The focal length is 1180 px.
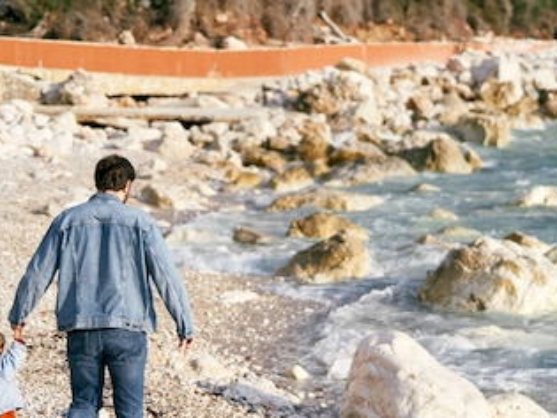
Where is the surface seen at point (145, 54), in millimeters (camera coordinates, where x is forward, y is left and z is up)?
(26561, 2999, 3498)

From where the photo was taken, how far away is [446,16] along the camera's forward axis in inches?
1842

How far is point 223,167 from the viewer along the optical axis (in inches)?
734

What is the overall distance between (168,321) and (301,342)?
1017mm

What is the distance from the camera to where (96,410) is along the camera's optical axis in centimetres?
504

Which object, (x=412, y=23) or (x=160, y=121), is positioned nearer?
(x=160, y=121)

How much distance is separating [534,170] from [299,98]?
7287 millimetres

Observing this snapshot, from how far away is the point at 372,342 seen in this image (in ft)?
22.6

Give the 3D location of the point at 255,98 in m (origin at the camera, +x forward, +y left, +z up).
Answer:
(26.88, 0.53, 2.52)

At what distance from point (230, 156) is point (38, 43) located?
24.6 feet

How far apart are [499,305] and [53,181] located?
752 centimetres

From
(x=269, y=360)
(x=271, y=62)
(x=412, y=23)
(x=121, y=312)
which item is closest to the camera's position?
(x=121, y=312)

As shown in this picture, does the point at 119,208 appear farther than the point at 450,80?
No

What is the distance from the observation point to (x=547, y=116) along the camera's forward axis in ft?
95.4

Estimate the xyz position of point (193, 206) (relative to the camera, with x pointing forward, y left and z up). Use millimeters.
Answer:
(15208, 1099, 34)

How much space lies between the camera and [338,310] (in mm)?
9731

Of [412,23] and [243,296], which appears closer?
[243,296]

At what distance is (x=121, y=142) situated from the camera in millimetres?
19657

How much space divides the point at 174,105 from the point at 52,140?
23.6 feet

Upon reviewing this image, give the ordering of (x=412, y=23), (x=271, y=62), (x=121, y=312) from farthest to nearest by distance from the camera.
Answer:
(x=412, y=23) → (x=271, y=62) → (x=121, y=312)

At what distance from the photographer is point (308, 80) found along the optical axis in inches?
1062

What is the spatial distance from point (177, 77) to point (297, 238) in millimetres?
14620

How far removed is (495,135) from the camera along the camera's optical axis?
2297cm
